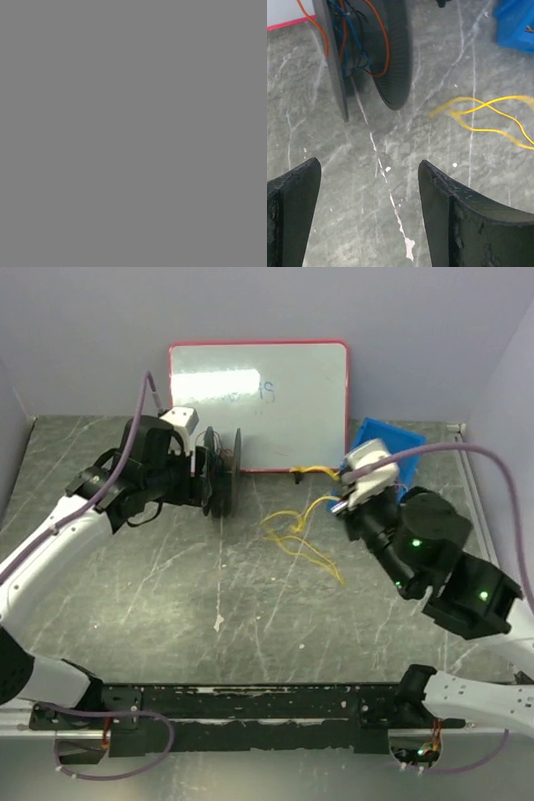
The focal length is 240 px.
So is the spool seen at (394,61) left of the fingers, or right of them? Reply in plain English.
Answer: Looks like right.
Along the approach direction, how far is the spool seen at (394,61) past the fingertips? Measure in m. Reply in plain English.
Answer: Still 0.133 m.
